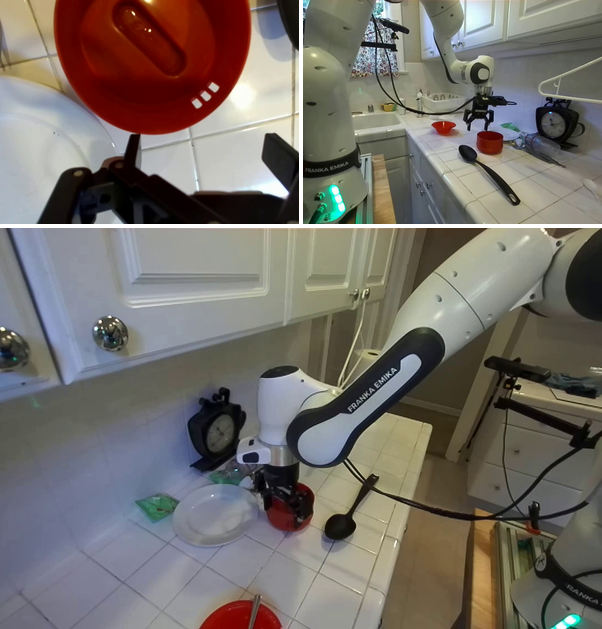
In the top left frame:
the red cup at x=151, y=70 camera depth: 8.2 in
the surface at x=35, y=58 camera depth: 8.2 in
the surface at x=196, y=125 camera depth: 9.3 in
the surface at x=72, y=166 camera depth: 9.1 in
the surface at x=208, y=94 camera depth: 7.8 in
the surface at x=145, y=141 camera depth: 9.4 in
